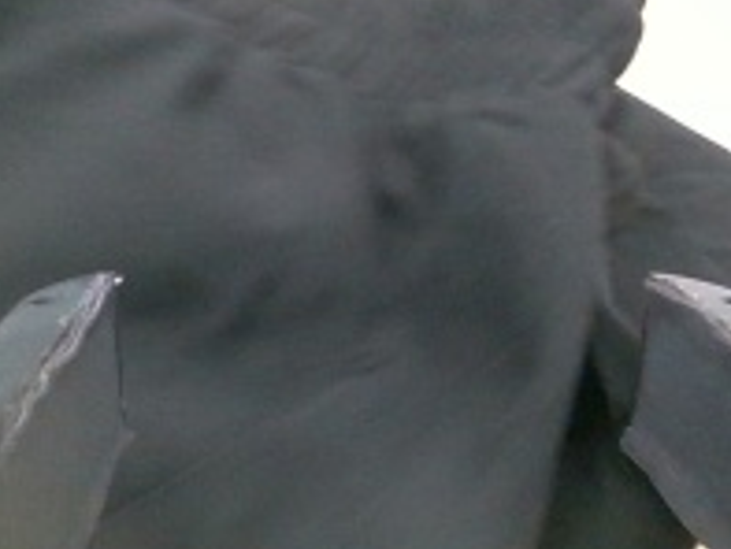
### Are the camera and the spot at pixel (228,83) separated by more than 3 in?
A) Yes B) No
A

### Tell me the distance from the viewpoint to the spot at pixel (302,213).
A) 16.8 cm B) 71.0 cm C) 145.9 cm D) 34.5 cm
A

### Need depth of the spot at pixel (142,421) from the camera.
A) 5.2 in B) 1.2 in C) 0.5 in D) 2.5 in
A

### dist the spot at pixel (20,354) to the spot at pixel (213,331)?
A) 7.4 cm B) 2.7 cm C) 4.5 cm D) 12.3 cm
A

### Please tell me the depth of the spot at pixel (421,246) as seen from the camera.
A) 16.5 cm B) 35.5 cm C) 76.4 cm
A

